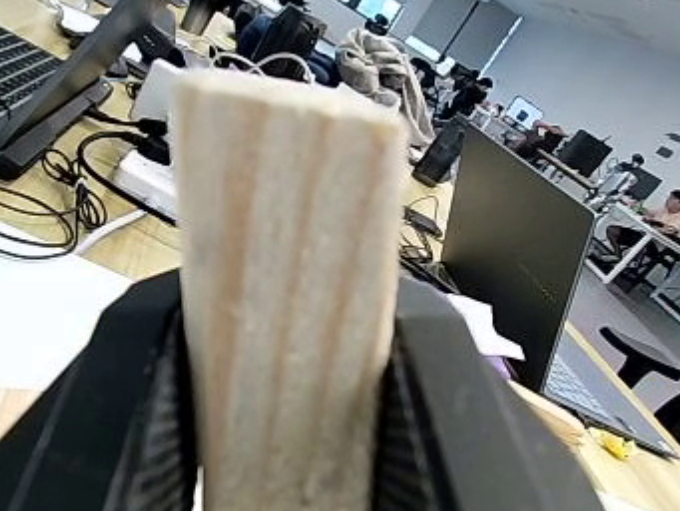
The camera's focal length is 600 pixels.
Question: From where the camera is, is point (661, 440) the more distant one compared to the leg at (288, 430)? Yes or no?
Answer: yes

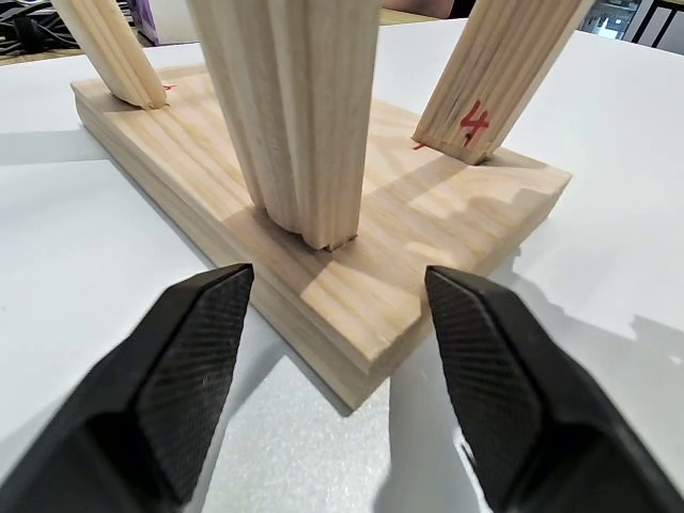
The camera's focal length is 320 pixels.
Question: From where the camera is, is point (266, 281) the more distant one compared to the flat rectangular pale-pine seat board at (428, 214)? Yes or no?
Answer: no

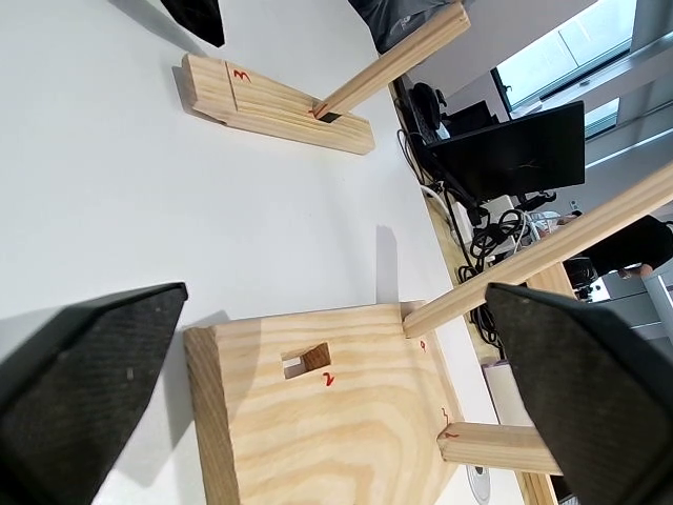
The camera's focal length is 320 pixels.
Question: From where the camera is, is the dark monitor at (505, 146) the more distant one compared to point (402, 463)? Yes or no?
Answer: yes

